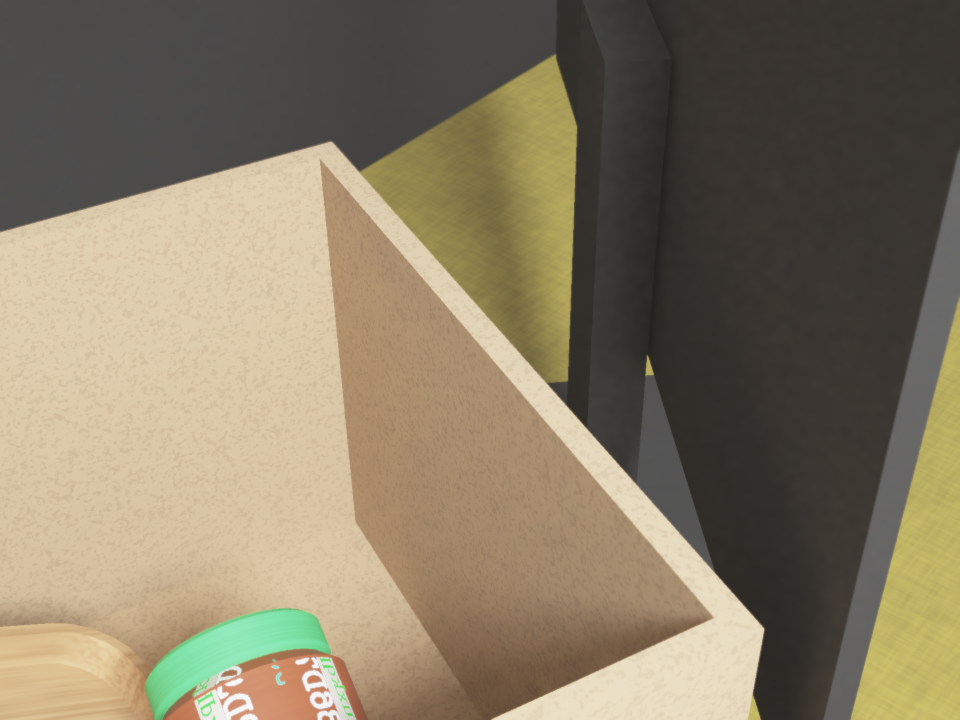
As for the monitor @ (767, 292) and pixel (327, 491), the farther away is pixel (327, 491).
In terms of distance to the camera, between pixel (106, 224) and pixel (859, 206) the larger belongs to pixel (106, 224).
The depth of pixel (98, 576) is 25.8 in.
